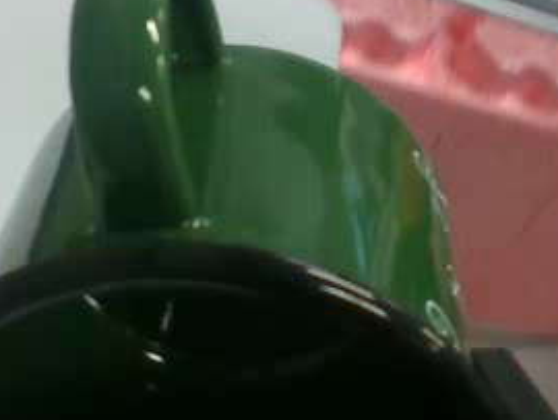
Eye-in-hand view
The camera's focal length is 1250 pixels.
From where the picture was taken, the surface at 461,230 is about 48 inches away.
From where the picture was taken, the surface at 472,5 is about 37 inches away.
From where the picture was taken, the surface at 1,7 is about 25 inches away.
From where the picture was taken, the surface at 521,296 is about 51 inches away.
From where the picture was taken, the surface at 439,77 is about 43 inches away.
From where the picture was taken, the surface at 532,21 is about 37 inches away.
From where the picture was taken, the surface at 377,73 is about 42 inches away.
